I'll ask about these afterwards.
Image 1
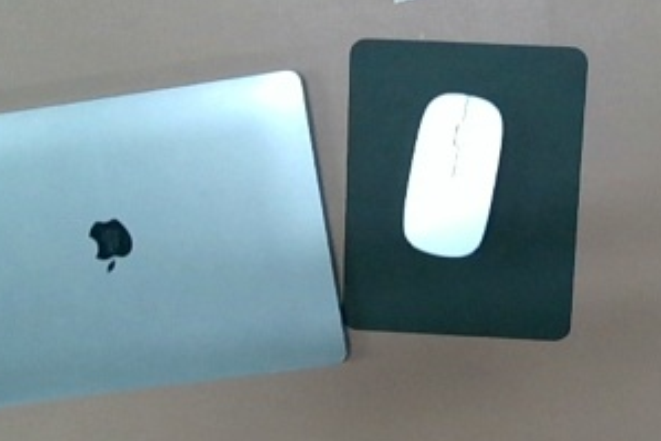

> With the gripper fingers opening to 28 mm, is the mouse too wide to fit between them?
yes
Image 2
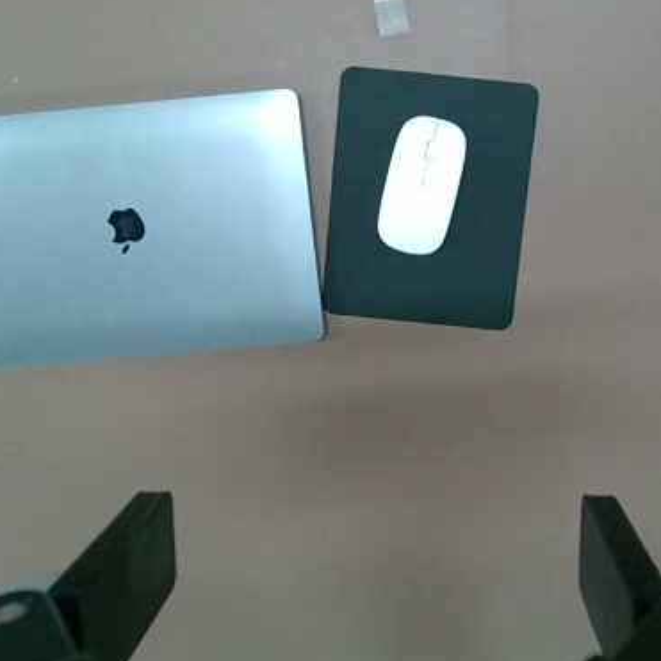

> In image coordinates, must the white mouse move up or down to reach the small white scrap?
up
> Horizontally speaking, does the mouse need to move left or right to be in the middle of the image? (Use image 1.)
left
